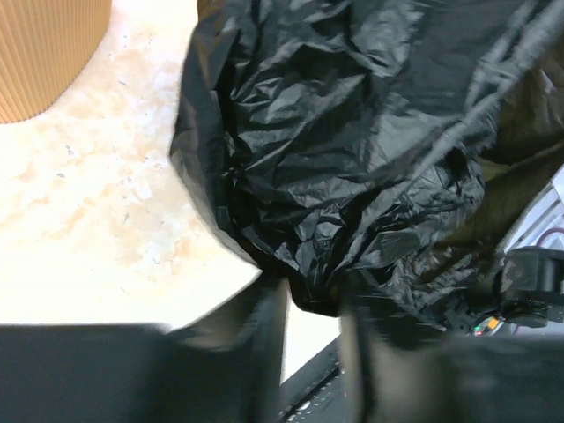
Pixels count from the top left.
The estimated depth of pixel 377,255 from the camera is 13.6 centimeters.
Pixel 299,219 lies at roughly 13.2 centimeters from the camera.
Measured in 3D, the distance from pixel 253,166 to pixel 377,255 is 5.5 centimeters.
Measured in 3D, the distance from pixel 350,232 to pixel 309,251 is 1.6 centimeters.
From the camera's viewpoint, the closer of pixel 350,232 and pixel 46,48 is pixel 350,232.
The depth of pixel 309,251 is 13.2 centimeters.
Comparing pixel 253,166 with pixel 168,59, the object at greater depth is pixel 168,59.
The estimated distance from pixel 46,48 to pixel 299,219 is 28.1 centimeters.
